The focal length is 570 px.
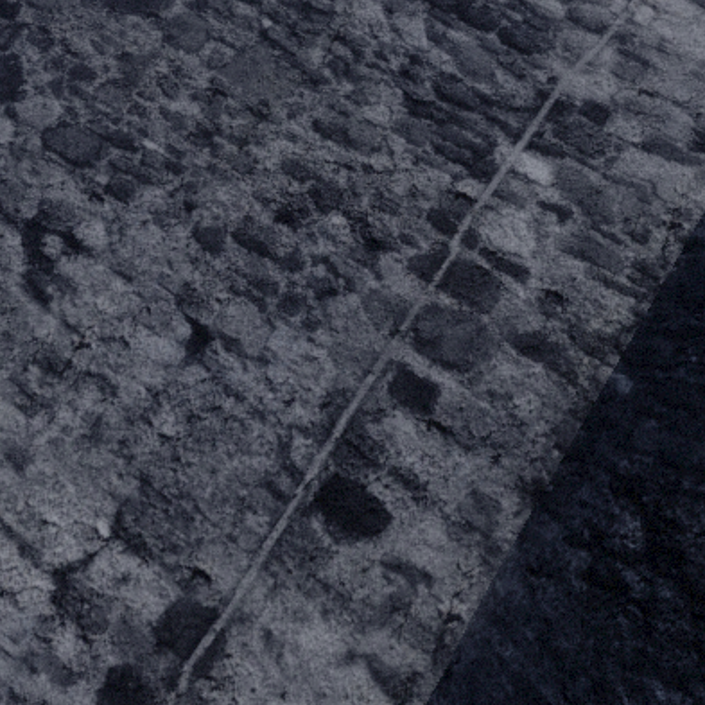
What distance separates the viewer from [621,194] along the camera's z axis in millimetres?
2309

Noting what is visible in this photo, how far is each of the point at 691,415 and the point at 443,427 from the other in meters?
0.89

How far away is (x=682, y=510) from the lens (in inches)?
65.4

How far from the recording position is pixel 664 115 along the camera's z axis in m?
2.34

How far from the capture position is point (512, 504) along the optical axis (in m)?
2.18

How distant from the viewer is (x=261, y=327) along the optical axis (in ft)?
7.99

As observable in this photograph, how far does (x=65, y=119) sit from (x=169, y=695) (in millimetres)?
2405

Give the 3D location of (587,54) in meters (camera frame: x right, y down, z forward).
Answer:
(1.11, -1.41, 2.44)

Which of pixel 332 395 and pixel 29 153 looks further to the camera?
pixel 29 153

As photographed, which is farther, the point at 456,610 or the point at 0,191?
the point at 0,191

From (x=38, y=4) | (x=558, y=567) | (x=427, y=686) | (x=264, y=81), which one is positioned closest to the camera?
(x=558, y=567)

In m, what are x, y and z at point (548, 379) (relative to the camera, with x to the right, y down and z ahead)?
(0.79, 0.10, 2.23)

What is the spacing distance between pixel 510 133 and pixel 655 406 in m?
1.33

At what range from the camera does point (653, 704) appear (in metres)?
1.50

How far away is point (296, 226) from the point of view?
2.49 m

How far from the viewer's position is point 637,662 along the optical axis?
5.19 ft

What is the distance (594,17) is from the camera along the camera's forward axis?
247 centimetres

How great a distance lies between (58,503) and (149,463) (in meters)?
0.36

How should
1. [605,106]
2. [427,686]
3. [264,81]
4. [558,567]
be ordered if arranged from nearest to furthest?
[558,567], [427,686], [605,106], [264,81]

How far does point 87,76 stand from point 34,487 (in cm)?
184

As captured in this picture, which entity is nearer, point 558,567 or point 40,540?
point 558,567

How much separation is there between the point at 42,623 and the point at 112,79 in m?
2.27

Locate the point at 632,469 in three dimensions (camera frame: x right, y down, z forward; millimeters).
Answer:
(944, 387, 1883)
